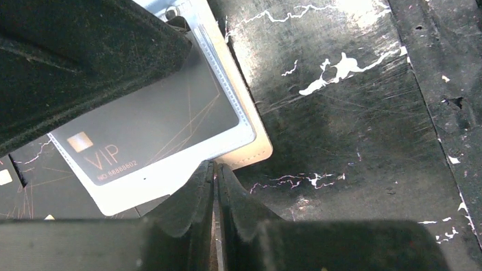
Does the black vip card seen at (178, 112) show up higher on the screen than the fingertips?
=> Yes.
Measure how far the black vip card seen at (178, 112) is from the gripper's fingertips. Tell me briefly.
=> About 3.3 cm straight-line.
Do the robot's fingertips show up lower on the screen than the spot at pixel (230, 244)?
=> No.
